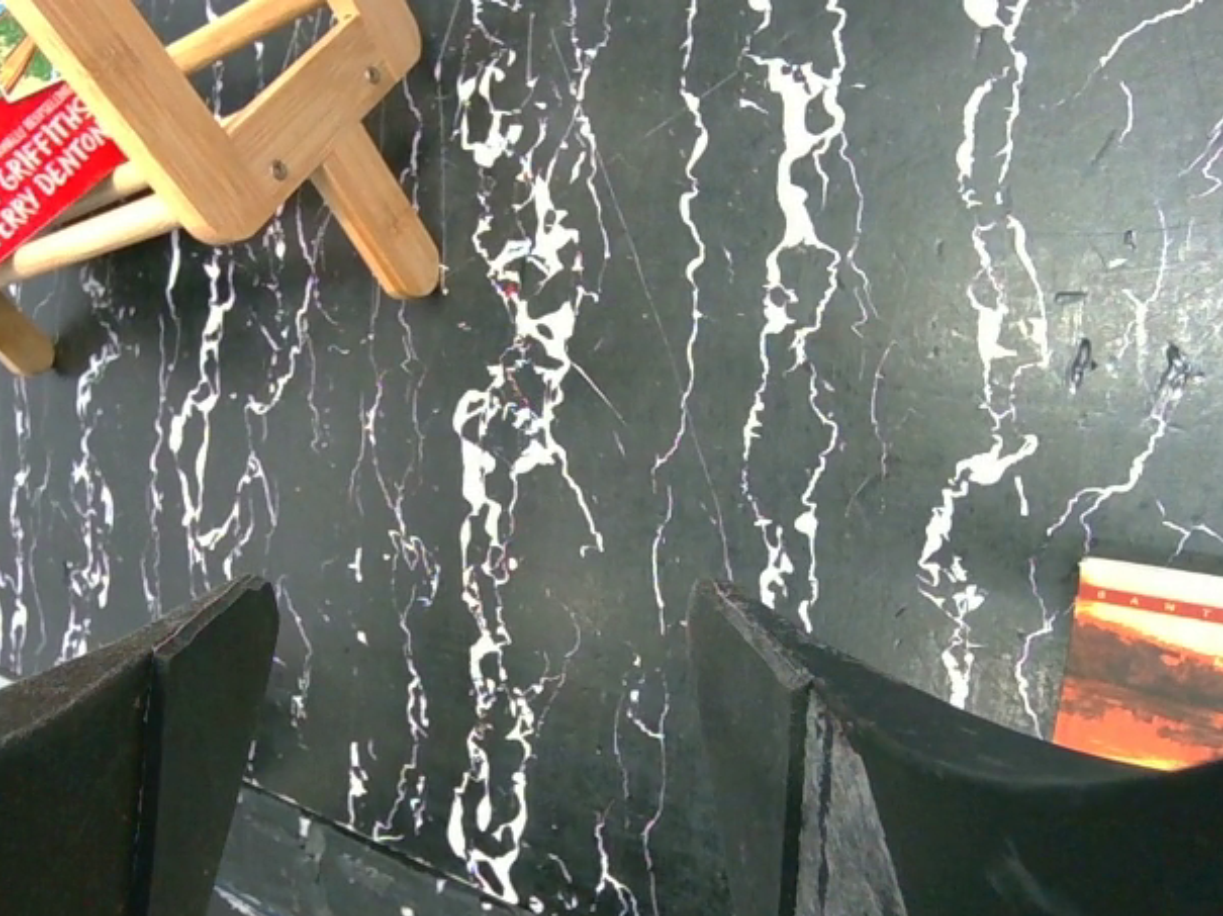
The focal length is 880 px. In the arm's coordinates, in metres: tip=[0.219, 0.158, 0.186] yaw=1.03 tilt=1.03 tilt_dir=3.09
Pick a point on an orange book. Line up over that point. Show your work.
Orange book: pixel (1217, 662)
Going straight down, the gripper lands at: (818, 540)
Gap right in the image ≈ 0.104 m
Gap up in the image ≈ -0.025 m
Image right, in the arm's axes = (cos(yaw), sin(yaw)) = (cos(1.03), sin(1.03)) = (0.515, 0.857)
Image up, in the arm's axes = (-sin(yaw), cos(yaw)) = (-0.857, 0.515)
Move = gap right × image right + gap up × image up = 0.104 × (0.515, 0.857) + (-0.025) × (-0.857, 0.515) = (0.075, 0.076) m
Goal = tip + move = (0.219, 0.158) + (0.075, 0.076) = (0.294, 0.234) m
Length of the move = √(0.075² + 0.076²) = 0.107 m
Lined up already (within 0.02 m)? 0.107 ≥ 0.02, so no
